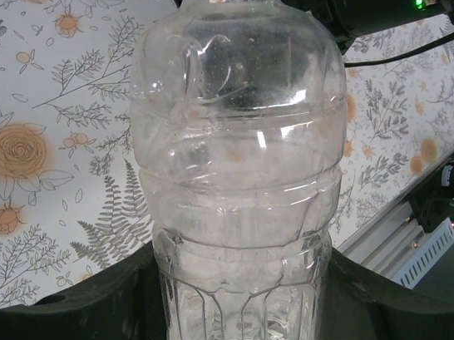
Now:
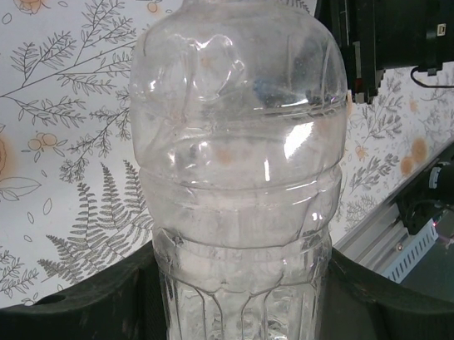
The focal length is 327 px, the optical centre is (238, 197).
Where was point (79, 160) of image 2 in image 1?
[106, 156]
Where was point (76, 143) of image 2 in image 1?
[104, 142]
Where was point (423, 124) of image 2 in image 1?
[431, 125]
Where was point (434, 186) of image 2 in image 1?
[447, 184]
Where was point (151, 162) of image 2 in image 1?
moved
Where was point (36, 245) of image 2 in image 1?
[69, 229]
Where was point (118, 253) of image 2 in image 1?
[139, 240]
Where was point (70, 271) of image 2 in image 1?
[97, 253]
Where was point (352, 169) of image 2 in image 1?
[359, 167]
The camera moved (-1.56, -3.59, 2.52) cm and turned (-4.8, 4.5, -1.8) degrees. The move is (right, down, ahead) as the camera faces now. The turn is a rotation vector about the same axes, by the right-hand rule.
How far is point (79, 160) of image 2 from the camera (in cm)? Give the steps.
Same point in image 1: (106, 156)
Lens distortion: small
Corrected for the turn = (106, 156) rotated by (4.8, -4.5, 1.8) degrees = (75, 121)
Shift in y = 121 - 160 = -39 px
Pixels from centre = 121 - 197 = -76 px
Depth = (focal length * move down - pixels from centre * move ahead) / shift = (327 * (-3.59) - (-76) * 2.52) / (-39) = (-1173.93 - (-191.52)) / (-39) = -982.41 / (-39) = 25.2 cm
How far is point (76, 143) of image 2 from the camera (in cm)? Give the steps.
Same point in image 1: (104, 142)
Lens distortion: small
Corrected for the turn = (104, 142) rotated by (4.8, -4.5, 1.8) degrees = (72, 106)
Shift in y = 106 - 143 = -37 px
Pixels from centre = 106 - 197 = -91 px
Depth = (focal length * move down - pixels from centre * move ahead) / shift = (327 * (-3.59) - (-91) * 2.52) / (-37) = (-1173.93 - (-229.32)) / (-37) = -944.61 / (-37) = 25.5 cm
